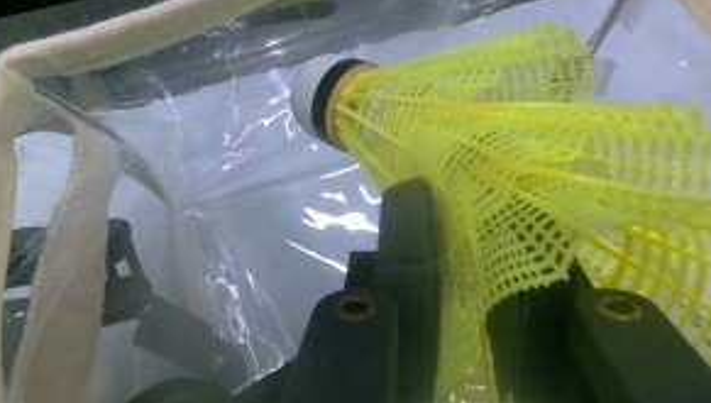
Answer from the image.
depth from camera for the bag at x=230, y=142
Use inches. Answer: It's 12.8 in away.
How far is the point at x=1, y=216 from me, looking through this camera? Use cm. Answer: I'd estimate 10.4 cm.
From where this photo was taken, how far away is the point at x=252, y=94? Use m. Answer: Approximately 0.343 m.
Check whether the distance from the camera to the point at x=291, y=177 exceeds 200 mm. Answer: Yes.
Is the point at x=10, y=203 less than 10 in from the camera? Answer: Yes.
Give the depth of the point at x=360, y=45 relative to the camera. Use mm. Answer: Around 365 mm.
